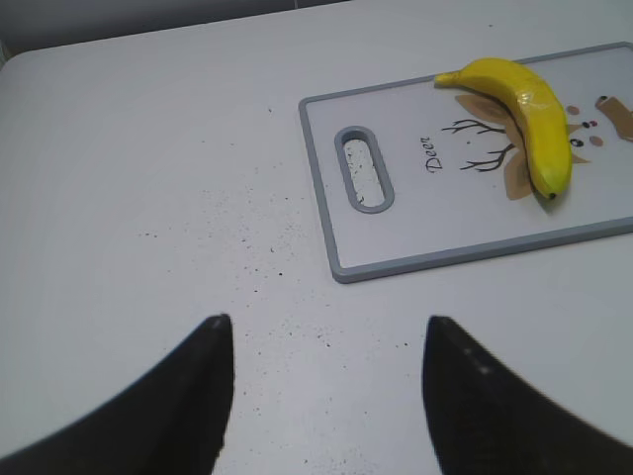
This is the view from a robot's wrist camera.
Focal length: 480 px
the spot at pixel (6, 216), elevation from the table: 0.0 centimetres
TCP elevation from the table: 20.8 centimetres
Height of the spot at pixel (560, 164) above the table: 3.3 centimetres
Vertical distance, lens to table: 32.4 centimetres
